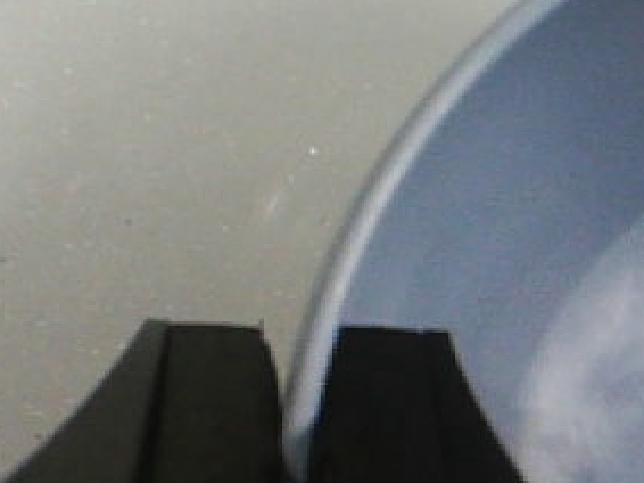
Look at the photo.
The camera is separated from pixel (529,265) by 0.159 m.
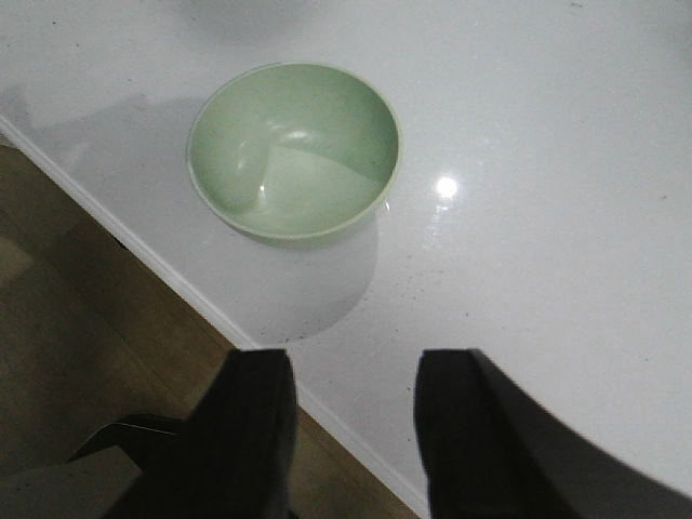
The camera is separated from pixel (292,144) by 0.379 m.
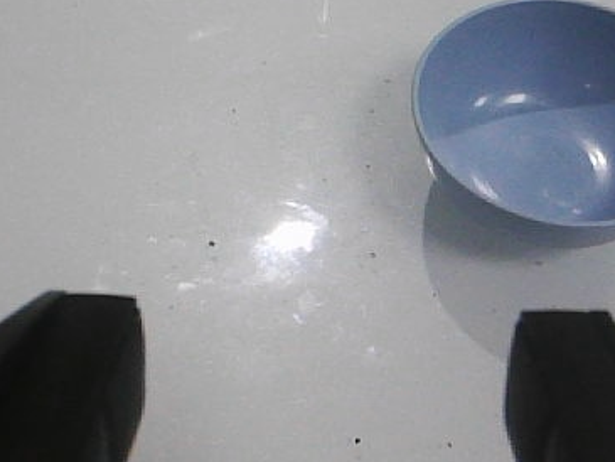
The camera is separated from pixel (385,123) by 0.437 m.
